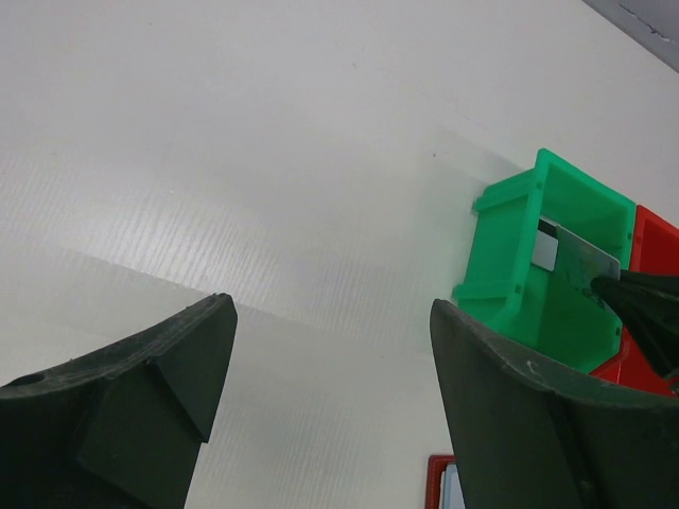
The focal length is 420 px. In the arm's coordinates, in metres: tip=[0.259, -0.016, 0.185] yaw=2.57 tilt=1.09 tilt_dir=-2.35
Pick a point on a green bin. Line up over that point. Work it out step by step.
Green bin: pixel (532, 306)
Spot straight below the gripper: (251, 314)
Offset right in the image ≈ 0.277 m
Offset up in the image ≈ 0.014 m
Image right, in the arm's axes = (cos(yaw), sin(yaw)) = (cos(2.57), sin(2.57)) = (-0.841, 0.541)
Image up, in the arm's axes = (-sin(yaw), cos(yaw)) = (-0.541, -0.841)
Move = offset right × image right + offset up × image up = 0.277 × (-0.841, 0.541) + 0.014 × (-0.541, -0.841) = (-0.241, 0.138) m
Goal = tip + move = (0.259, -0.016) + (-0.241, 0.138) = (0.018, 0.122) m
Distance to move = √((-0.241)² + 0.138²) = 0.278 m
Lined up already (within 0.02 m)? 0.278 ≥ 0.02, so no
